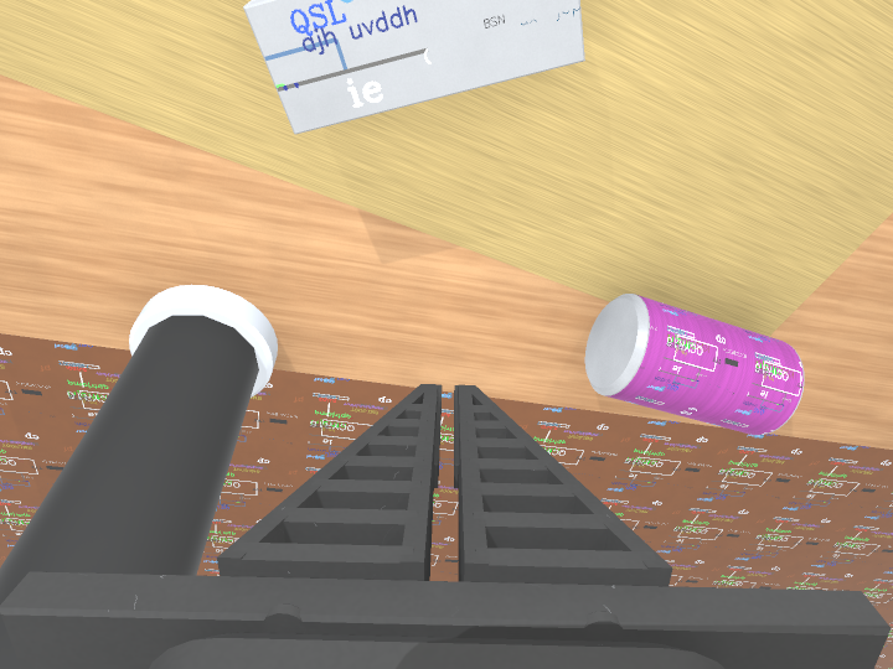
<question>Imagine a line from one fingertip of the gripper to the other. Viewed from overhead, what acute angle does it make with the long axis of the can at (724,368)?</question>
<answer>20°.</answer>
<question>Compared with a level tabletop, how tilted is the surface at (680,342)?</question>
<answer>53°.</answer>
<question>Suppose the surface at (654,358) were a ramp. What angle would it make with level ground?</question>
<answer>30°.</answer>
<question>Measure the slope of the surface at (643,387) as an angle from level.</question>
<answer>5°.</answer>
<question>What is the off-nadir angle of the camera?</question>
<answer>39°.</answer>
